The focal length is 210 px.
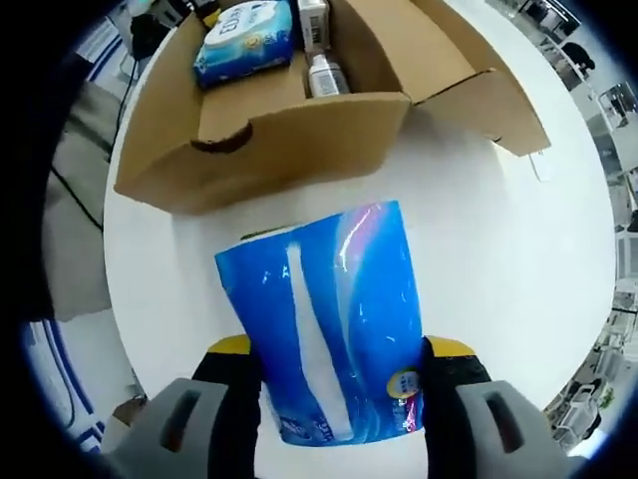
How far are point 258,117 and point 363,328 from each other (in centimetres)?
8.5

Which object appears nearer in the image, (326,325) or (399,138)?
(326,325)

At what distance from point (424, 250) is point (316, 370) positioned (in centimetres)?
12.0

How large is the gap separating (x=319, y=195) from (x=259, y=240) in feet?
0.284

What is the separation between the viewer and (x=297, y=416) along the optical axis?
7.0 centimetres

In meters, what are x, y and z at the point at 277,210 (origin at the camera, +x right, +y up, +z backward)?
(-0.043, 0.025, -0.151)

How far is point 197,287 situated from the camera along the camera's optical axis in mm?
147

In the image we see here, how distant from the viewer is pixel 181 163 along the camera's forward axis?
7.1cm

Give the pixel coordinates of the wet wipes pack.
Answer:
(244,38)

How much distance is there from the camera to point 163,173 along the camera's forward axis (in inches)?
2.82

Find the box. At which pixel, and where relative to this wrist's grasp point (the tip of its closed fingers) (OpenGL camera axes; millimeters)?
(289,140), offset (-32, 101, 45)

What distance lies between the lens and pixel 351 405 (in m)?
0.069

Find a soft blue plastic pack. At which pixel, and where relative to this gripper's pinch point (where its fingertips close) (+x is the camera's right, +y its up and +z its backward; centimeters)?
[339,319], offset (-1.0, 2.8, 5.6)

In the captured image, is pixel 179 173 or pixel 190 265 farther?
pixel 190 265

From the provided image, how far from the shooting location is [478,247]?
0.508ft

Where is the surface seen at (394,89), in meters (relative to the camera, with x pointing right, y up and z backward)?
(0.026, 0.067, -0.071)

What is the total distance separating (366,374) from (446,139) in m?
0.194

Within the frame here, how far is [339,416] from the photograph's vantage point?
6.9 cm

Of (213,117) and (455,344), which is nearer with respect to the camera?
(455,344)

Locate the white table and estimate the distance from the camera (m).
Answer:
[498, 230], 0.156 m

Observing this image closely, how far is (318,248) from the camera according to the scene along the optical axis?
0.074 metres
